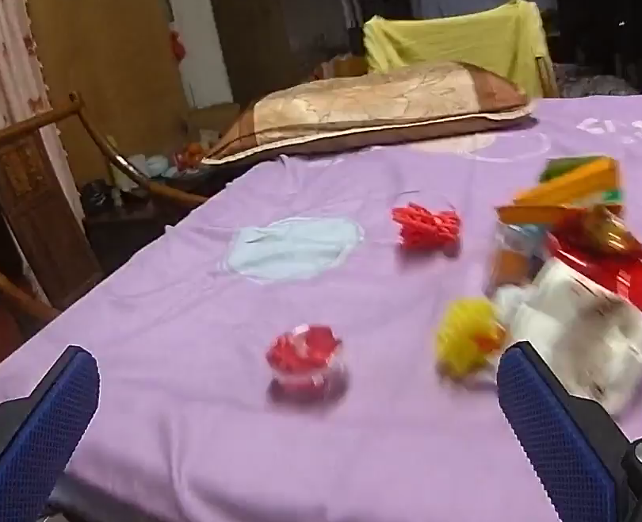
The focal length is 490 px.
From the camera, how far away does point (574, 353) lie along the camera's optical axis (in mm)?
250

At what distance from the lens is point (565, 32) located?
2186mm

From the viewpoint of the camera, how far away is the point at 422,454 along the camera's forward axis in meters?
0.259

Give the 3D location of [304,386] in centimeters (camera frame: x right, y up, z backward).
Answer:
(-1.1, -9.1, -34.4)

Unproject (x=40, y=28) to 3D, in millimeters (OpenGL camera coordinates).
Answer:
(-1229, 993, -1706)

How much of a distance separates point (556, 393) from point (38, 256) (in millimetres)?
1168

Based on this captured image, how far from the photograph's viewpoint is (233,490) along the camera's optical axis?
25.8 cm

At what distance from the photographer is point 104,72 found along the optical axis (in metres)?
2.095

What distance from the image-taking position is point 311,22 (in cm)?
271.5

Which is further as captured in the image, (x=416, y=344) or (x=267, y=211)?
(x=267, y=211)

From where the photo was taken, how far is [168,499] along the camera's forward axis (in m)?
0.256

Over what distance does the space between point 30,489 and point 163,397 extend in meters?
0.303

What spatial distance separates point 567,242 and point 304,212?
44.2cm

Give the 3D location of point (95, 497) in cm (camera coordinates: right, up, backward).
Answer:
(-14.5, -15.9, -27.1)

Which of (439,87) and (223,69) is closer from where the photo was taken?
(439,87)

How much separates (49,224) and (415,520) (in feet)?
3.661

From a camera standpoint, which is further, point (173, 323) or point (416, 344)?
point (173, 323)

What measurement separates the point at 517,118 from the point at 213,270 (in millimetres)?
666

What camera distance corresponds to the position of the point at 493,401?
28.3 centimetres

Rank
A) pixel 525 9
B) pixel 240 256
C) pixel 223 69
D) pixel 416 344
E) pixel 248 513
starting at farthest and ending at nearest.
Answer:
pixel 223 69
pixel 525 9
pixel 240 256
pixel 416 344
pixel 248 513

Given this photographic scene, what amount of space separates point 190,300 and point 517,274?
13.28 inches

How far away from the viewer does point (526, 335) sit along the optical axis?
0.268 m

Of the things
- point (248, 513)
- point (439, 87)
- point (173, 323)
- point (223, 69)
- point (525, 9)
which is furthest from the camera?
point (223, 69)
